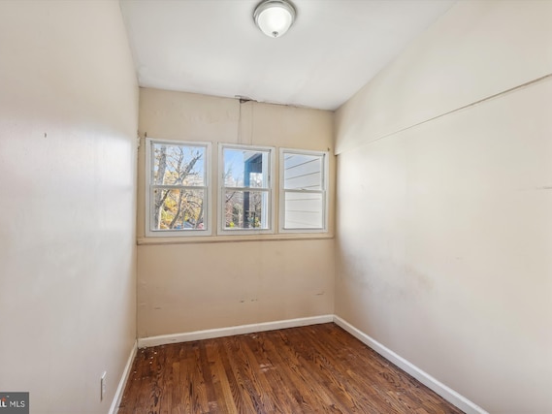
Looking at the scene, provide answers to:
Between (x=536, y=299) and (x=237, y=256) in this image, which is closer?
(x=536, y=299)

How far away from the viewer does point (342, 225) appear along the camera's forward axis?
324cm

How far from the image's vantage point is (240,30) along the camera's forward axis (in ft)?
6.69

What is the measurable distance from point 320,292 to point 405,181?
67.4 inches

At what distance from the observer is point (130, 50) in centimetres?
217

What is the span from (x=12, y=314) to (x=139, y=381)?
1.87 meters

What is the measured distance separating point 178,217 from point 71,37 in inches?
80.4

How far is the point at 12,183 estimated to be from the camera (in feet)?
2.26

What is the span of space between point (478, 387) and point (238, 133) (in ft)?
9.67

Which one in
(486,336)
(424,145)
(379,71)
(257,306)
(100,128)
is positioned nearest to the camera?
(100,128)

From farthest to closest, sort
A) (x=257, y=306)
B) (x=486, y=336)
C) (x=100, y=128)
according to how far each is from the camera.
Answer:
(x=257, y=306) > (x=486, y=336) > (x=100, y=128)

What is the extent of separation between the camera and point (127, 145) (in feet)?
6.94

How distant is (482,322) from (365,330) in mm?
1276

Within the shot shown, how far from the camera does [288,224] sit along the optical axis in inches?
129

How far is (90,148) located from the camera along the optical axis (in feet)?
4.09

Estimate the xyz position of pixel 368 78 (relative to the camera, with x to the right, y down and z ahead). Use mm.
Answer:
(922, -1291, 2706)

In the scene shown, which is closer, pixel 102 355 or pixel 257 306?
pixel 102 355

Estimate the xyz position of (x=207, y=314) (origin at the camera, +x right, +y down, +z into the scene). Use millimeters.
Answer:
(-745, 1165, 2894)

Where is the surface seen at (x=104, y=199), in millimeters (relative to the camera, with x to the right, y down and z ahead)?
(-961, -43, 1491)

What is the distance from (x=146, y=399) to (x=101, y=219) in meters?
1.41

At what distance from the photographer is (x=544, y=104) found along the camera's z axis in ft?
4.74

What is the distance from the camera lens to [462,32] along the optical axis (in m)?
1.85

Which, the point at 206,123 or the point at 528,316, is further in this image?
the point at 206,123
